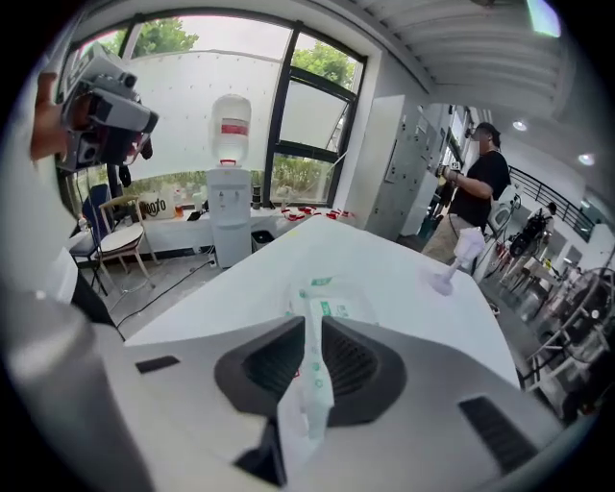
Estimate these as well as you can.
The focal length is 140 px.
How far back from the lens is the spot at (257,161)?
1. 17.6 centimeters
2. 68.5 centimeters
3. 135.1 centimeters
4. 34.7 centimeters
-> 3.
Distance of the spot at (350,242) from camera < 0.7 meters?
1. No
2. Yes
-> 2.
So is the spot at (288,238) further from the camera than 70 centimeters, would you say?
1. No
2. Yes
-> 1.
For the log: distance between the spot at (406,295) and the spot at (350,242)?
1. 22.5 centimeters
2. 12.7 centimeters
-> 1.
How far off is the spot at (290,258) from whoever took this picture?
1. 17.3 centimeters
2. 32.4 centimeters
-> 2.
